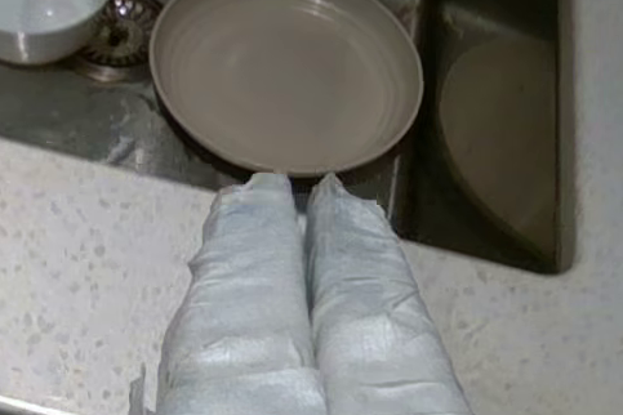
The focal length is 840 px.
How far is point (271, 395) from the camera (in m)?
0.085
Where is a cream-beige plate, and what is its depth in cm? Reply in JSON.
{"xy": [283, 58], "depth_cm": 63.5}
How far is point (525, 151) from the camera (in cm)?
39.8
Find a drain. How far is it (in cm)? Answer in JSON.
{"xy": [111, 58], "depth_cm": 63.1}
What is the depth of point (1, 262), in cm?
28.7
